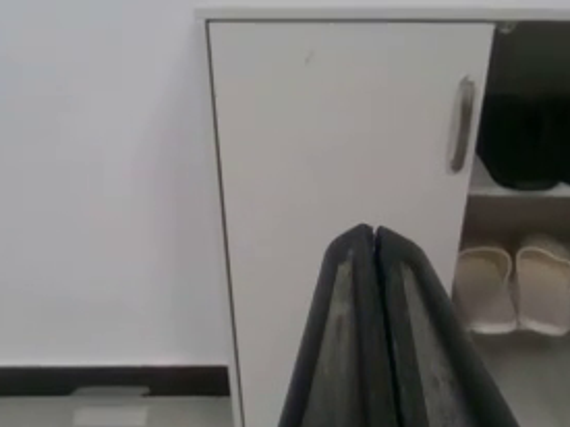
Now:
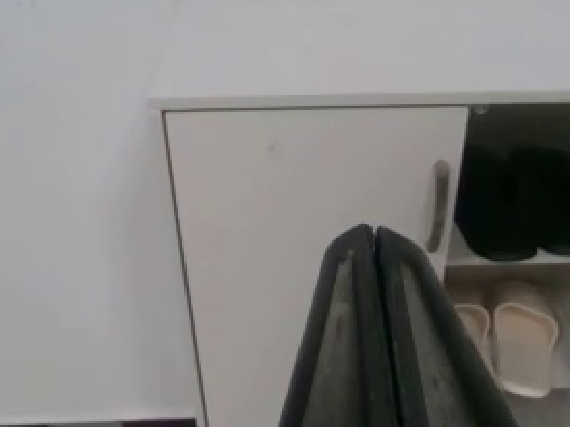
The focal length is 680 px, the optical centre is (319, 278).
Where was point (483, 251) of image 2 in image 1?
[506, 181]
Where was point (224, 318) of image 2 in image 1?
[257, 235]
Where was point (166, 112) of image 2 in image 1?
[211, 22]
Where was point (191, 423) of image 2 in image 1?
[223, 371]
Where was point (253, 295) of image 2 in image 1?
[285, 212]
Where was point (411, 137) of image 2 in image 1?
[438, 56]
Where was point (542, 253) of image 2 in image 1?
[562, 186]
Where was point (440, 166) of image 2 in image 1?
[465, 85]
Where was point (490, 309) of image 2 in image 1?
[511, 253]
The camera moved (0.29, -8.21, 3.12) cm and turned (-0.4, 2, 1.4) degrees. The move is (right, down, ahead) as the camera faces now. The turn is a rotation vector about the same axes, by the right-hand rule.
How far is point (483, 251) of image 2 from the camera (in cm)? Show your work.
Same point in image 1: (506, 181)
Lens distortion: small
With the camera's turn undone = (506, 181) rotated by (0.4, -2, -1.4) degrees = (478, 173)
Disparity in y = 173 - 251 = -78 px
Pixels from centre = 173 - 278 = -105 px
Depth = (focal length × move down - pixels from centre × move ahead) / disparity = (680 × (-8.21) - (-105) × 3.12) / (-78) = (-5582.8 - (-327.6)) / (-78) = -5255.2 / (-78) = 67.4 cm
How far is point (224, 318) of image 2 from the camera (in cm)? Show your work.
Same point in image 1: (257, 235)
Lens distortion: small
With the camera's turn undone = (257, 235) rotated by (0.4, -2, -1.4) degrees = (232, 232)
Disparity in y = 232 - 318 = -86 px
Pixels from centre = 232 - 278 = -46 px
Depth = (focal length × move down - pixels from centre × move ahead) / disparity = (680 × (-8.21) - (-46) × 3.12) / (-86) = (-5582.8 - (-143.52)) / (-86) = -5439.28 / (-86) = 63.2 cm
